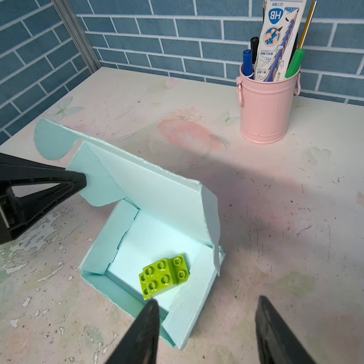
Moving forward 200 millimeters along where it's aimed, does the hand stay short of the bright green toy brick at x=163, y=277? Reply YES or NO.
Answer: NO
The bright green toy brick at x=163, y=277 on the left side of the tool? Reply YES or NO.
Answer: YES
